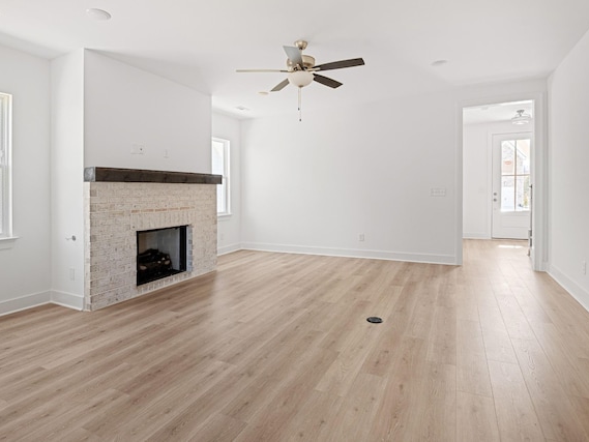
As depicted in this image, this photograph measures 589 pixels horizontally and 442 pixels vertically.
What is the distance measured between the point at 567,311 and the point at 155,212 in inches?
179

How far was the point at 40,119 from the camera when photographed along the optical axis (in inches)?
150

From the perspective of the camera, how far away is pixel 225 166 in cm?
711

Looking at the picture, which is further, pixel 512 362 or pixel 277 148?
pixel 277 148

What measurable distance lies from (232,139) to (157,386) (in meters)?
5.76

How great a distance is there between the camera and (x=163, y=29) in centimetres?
334

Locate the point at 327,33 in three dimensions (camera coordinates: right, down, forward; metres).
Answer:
(0.32, -1.83, 3.42)

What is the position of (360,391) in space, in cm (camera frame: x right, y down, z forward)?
(39, 100, 204)

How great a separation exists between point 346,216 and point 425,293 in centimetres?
265

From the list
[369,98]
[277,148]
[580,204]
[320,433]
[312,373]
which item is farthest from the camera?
[277,148]

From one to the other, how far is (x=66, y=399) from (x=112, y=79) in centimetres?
334

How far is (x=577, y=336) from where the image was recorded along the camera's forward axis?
278cm

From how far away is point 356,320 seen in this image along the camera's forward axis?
321 cm

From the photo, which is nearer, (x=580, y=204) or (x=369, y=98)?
(x=580, y=204)

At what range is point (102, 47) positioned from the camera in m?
3.67

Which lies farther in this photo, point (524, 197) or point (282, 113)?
point (524, 197)

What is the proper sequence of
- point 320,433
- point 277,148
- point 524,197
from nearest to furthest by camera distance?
1. point 320,433
2. point 277,148
3. point 524,197

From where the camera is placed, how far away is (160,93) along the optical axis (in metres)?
4.56

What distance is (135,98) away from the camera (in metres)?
4.21

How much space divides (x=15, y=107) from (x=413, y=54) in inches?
169

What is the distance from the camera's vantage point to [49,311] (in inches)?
143

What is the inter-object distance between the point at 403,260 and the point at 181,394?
4699 mm

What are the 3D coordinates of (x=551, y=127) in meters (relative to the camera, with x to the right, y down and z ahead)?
(3.50, -1.27, 4.76)
